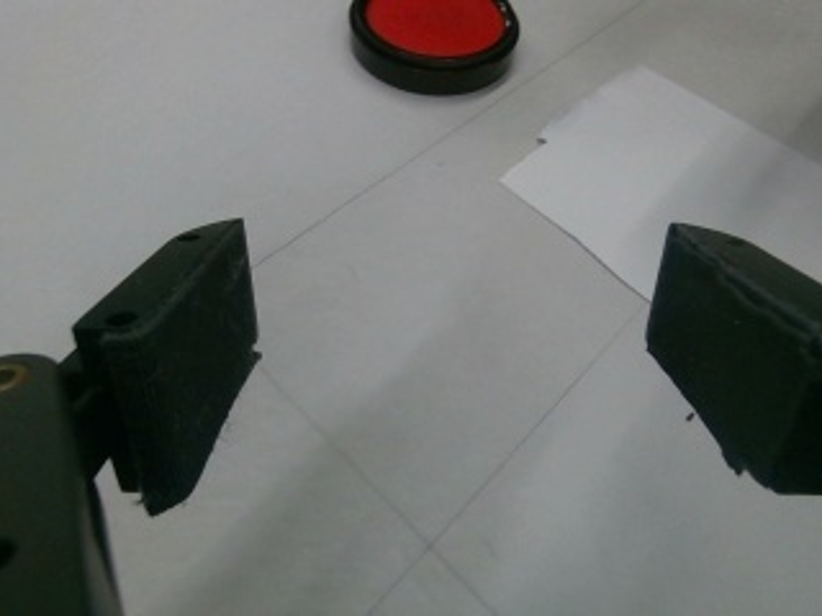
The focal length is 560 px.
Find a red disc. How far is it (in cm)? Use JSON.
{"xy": [440, 29], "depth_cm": 21.8}
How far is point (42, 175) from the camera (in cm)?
17.9
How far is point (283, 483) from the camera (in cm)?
13.5
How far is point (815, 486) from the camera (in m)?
0.07
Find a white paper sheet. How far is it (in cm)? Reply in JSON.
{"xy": [648, 160], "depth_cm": 20.7}
